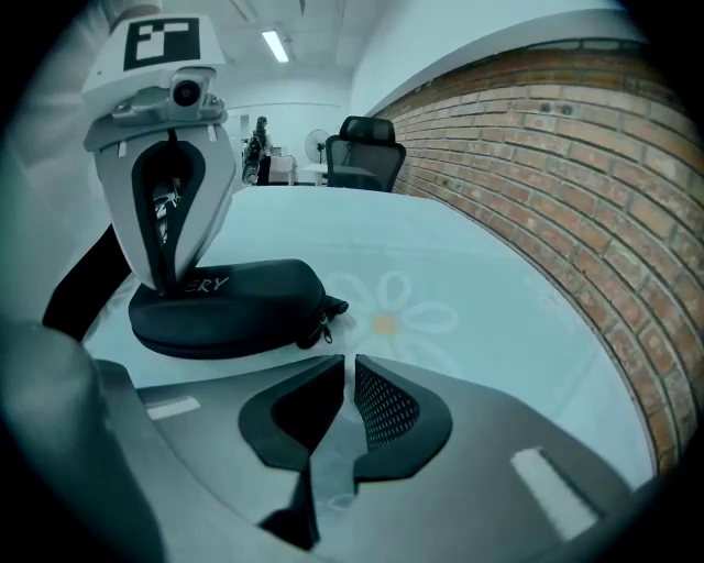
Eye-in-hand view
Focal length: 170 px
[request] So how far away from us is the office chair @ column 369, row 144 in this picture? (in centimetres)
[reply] 87.2 cm.
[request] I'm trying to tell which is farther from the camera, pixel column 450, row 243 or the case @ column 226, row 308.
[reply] Pixel column 450, row 243.
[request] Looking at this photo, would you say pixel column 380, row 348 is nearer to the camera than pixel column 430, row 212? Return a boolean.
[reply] True
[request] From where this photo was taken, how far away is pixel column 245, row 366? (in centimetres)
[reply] 9.7 cm.
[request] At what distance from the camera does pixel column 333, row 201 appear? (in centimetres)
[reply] 41.6 cm.
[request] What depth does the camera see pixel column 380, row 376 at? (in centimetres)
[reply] 8.0 cm.
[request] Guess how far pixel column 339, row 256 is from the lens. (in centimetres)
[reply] 21.5 cm.
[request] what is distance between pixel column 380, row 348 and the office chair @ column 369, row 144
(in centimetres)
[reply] 115.4 cm.
